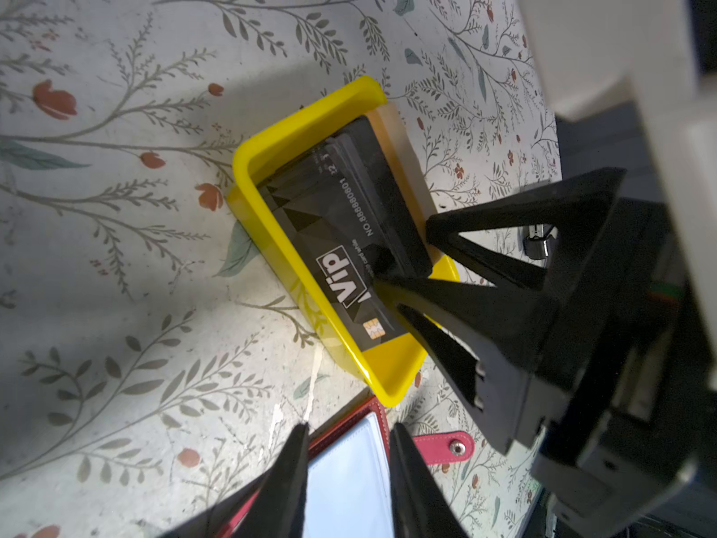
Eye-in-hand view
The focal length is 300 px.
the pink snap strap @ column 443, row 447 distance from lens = 8 in
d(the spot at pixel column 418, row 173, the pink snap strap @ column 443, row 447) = 7 in
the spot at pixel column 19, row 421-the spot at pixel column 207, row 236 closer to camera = The spot at pixel column 19, row 421
